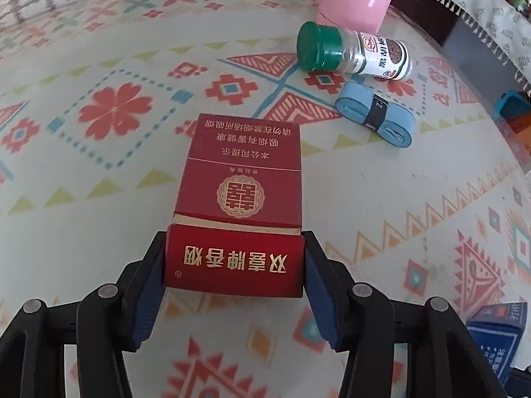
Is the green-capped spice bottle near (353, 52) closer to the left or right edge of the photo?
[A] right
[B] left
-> A
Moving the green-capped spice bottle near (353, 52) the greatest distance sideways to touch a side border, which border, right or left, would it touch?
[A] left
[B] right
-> A
